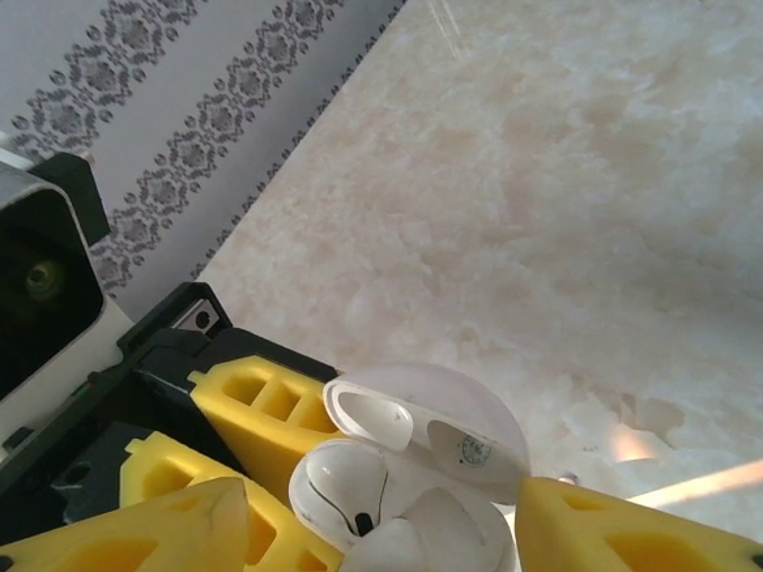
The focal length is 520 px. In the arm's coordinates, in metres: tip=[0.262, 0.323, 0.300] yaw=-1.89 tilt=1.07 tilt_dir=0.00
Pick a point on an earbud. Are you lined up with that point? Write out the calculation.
Earbud: pixel (386, 570)
Spot straight below the gripper: (400, 508)
Error right in the picture ≈ 0.002 m
Error up in the picture ≈ -0.011 m
Picture right, in the arm's axes = (cos(yaw), sin(yaw)) = (cos(-1.89), sin(-1.89)) = (-0.314, -0.949)
Picture up, in the arm's axes = (-sin(yaw), cos(yaw)) = (0.949, -0.314)
Move = error right × picture right + error up × picture up = 0.002 × (-0.314, -0.949) + (-0.011) × (0.949, -0.314) = (-0.011, 0.002) m
Target = tip + move = (0.262, 0.323) + (-0.011, 0.002) = (0.251, 0.325) m
Length of the move = √((-0.011)² + 0.002²) = 0.011 m
Lined up (within 0.02 m)? 0.011 < 0.02, so yes
